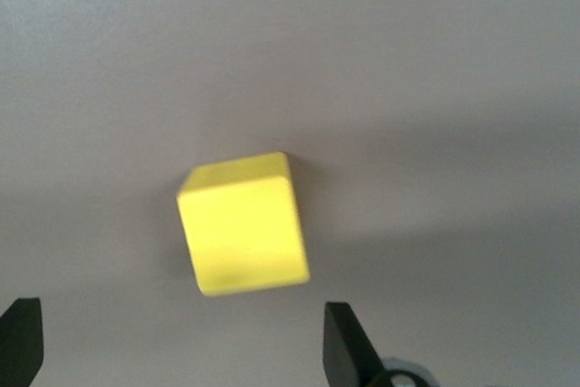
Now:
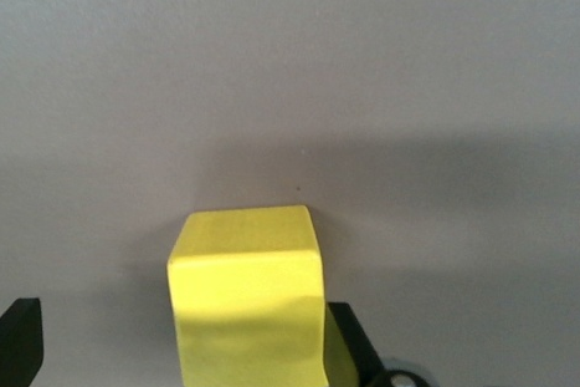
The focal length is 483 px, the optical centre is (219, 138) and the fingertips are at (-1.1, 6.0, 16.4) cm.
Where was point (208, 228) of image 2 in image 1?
[207, 175]
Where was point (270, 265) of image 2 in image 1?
[255, 192]
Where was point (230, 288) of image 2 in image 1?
[227, 211]
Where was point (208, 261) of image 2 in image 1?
[208, 191]
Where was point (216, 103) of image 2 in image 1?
[204, 79]
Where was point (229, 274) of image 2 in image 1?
[224, 200]
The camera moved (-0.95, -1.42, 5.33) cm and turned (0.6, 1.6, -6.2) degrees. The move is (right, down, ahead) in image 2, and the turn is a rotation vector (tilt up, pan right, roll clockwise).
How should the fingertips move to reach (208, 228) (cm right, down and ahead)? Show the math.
Same point in image 1: (207, 175)
Lens distortion: small
With the camera's turn undone = (207, 175) rotated by (-0.6, -1.6, 6.2) degrees = (189, 178)
Disparity in y = 178 − 228 = -50 px
Pixels from centre = 178 − 138 = 40 px
Depth = (focal length × move down − pixels from centre × move ahead) ÷ disparity = (483 × (-1.42) − 40 × 5.33) ÷ (-50) = (-685.86 − 213.2) ÷ (-50) = -899.06 ÷ (-50) = 18.0 cm
Right of the camera = (x − centre x) × depth ÷ focal length = (208 − 219) × 18.0 ÷ 483 = -0.4 cm
Down from the camera = (y − centre y) × depth ÷ focal length = (228 − 138) × 18.0 ÷ 483 = 3.4 cm
From the fingertips = (right, down, depth) − fingertips = (-0.4, 3.4, 18.0) − (-1.1, 6.0, 16.4) = (0.7, -2.6, 1.6) cm
Between the fingers? no
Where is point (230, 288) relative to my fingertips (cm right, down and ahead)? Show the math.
Same point in image 1: (227, 211)
Lens distortion: small
With the camera's turn undone = (227, 211) rotated by (-0.6, -1.6, 6.2) degrees = (205, 216)
Disparity in y = 216 − 288 = -72 px
Pixels from centre = 216 − 138 = 78 px
Depth = (focal length × move down − pixels from centre × move ahead) ÷ disparity = (483 × (-1.42) − 78 × 5.33) ÷ (-72) = (-685.86 − 415.74) ÷ (-72) = -1101.6 ÷ (-72) = 15.3 cm
Right of the camera = (x − centre x) × depth ÷ focal length = (230 − 219) × 15.3 ÷ 483 = 0.3 cm
Down from the camera = (y − centre y) × depth ÷ focal length = (288 − 138) × 15.3 ÷ 483 = 4.8 cm
From the fingertips = (right, down, depth) − fingertips = (0.3, 4.8, 15.3) − (-1.1, 6.0, 16.4) = (1.4, -1.2, -1.1) cm
Between the fingers? maybe
